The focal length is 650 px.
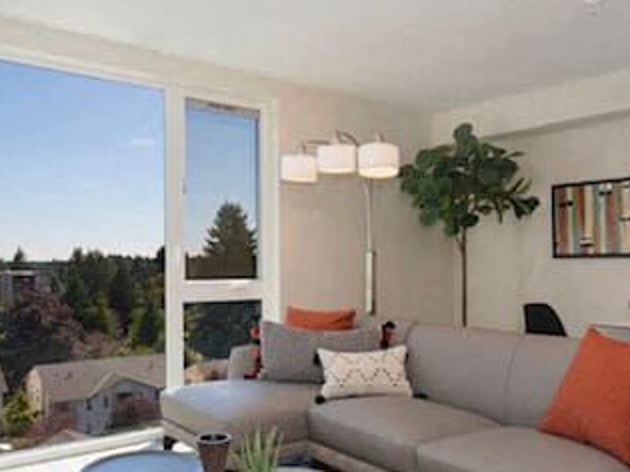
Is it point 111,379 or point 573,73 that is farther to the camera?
point 573,73

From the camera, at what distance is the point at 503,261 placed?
5738 mm

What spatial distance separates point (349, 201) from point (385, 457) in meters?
2.78

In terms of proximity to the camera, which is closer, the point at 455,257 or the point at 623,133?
the point at 623,133

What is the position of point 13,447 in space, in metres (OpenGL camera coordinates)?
(-1.75, -1.22, -3.66)

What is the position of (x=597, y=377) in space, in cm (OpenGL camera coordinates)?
(107, -54, -256)

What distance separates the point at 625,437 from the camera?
7.61 feet

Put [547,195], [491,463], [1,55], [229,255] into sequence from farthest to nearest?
[547,195]
[229,255]
[1,55]
[491,463]

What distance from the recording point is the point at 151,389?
4.22 meters

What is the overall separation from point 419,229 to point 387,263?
0.49 meters

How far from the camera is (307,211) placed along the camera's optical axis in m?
4.99

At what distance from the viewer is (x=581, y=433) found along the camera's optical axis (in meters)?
2.52

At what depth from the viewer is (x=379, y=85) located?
16.5 feet

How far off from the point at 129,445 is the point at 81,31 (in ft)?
8.30

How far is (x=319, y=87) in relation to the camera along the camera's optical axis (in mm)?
5064

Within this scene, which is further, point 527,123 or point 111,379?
point 527,123

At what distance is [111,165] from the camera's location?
4106mm

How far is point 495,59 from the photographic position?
4447 millimetres

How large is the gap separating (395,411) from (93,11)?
2601 millimetres

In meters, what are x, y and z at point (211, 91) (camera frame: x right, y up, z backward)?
(-0.73, 1.00, -4.52)

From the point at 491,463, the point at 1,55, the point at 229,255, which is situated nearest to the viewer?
the point at 491,463

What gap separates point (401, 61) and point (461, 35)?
556 mm

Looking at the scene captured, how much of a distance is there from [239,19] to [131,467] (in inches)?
96.1
